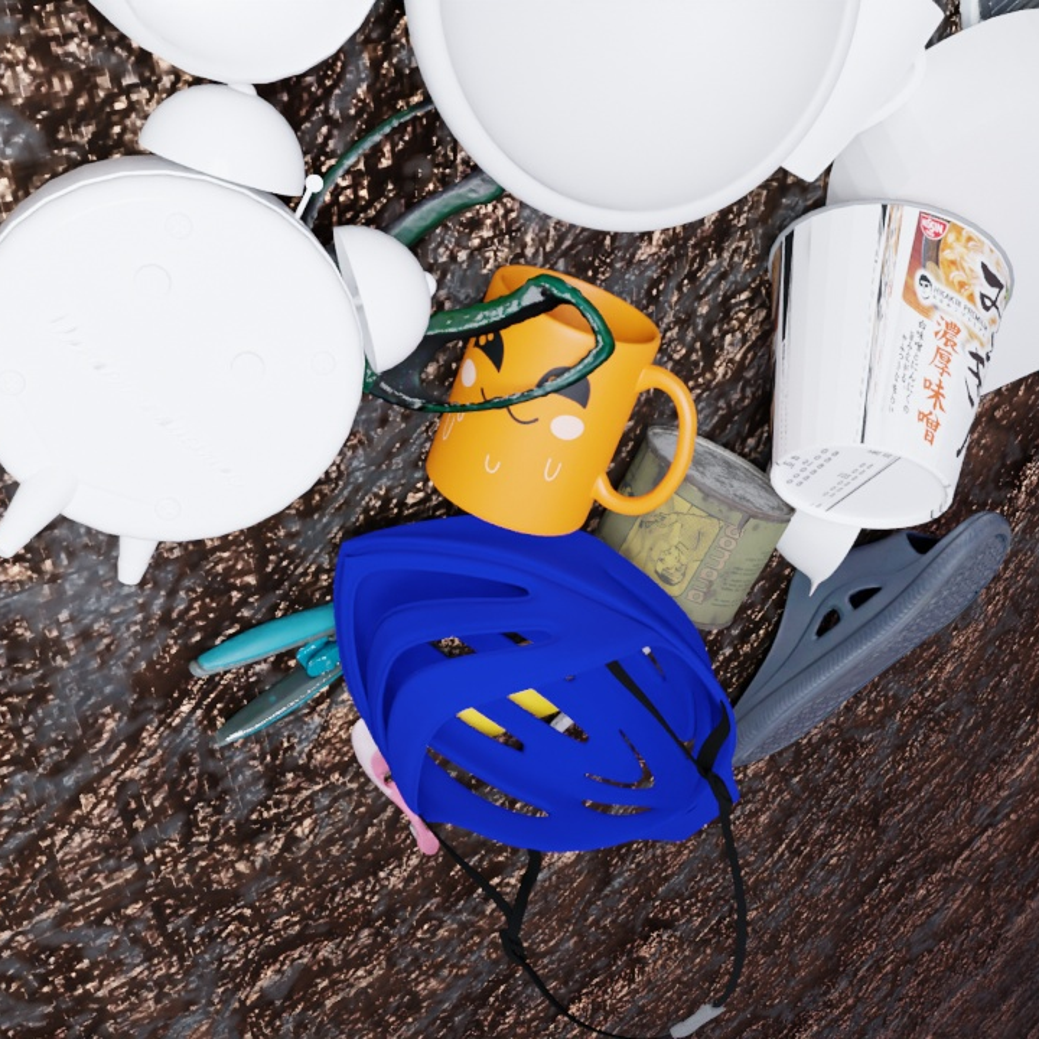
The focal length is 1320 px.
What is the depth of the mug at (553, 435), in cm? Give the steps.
Edge pixels: (602, 289), (514, 531)
Real span across the line of sight ≈ 11.5 cm
Span in the image = √((602 − 514)² + (531 − 289)²) = 258 px
Distance from the camera = focal length × real span ÷ span in the image = 1320 × 11.5 ÷ 258 = 58.8 cm
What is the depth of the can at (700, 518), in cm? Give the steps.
Edge pixels: (622, 479), (766, 564)
Real span across the line of sight ≈ 9.0 cm
Span in the image = √((766 − 622)² + (564 − 479)²) = 167 px
Distance from the camera = focal length × real span ÷ span in the image = 1320 × 9.0 ÷ 167 = 71.1 cm
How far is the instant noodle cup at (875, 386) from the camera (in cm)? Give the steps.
Edge pixels: (890, 203), (890, 527)
Real span across the line of sight ≈ 15.8 cm
Span in the image = 527 − 203 = 324 px
Distance from the camera = focal length × real span ÷ span in the image = 1320 × 15.8 ÷ 324 = 64.4 cm
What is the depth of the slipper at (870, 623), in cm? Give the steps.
Edge pixels: (736, 732), (1007, 523)
Real span across the line of sight ≈ 23.3 cm
Span in the image = √((1007 − 736)² + (732 − 523)²) = 342 px
Distance from the camera = focal length × real span ÷ span in the image = 1320 × 23.3 ÷ 342 = 89.9 cm
